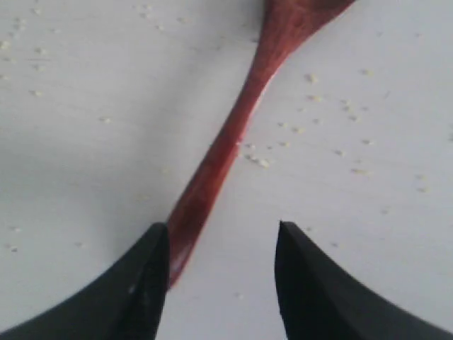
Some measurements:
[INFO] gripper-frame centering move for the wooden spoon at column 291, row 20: right by 2.8 cm, then up by 7.3 cm
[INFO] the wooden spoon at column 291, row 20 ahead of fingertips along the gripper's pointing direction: 4.7 cm
